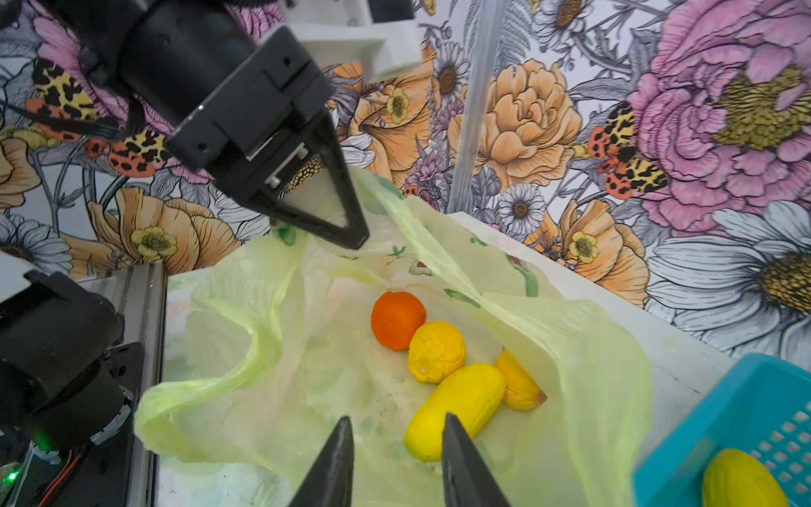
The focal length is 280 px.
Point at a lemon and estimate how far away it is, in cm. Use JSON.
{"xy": [436, 351], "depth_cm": 32.4}
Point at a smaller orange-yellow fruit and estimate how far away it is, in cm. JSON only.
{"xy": [520, 381], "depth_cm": 31.6}
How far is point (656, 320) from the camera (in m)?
0.49
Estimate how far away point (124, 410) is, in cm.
28.8
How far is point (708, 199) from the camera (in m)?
0.43
